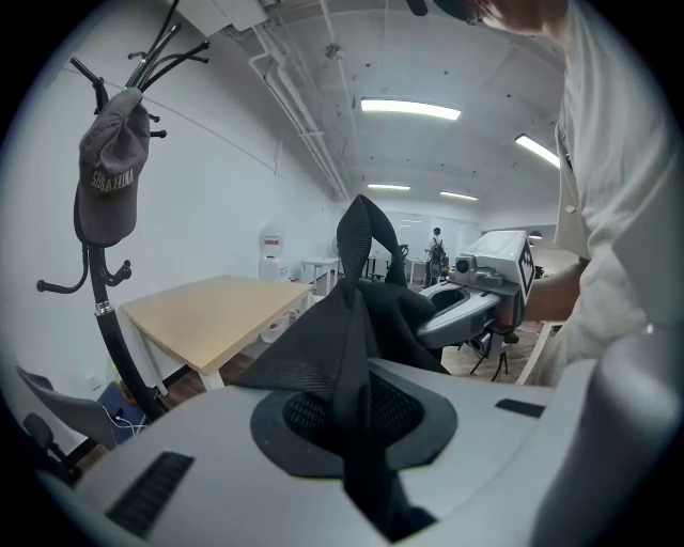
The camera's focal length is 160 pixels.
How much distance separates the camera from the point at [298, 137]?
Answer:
237 cm
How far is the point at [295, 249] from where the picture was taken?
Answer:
294 cm
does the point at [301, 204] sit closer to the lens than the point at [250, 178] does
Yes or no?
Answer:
no
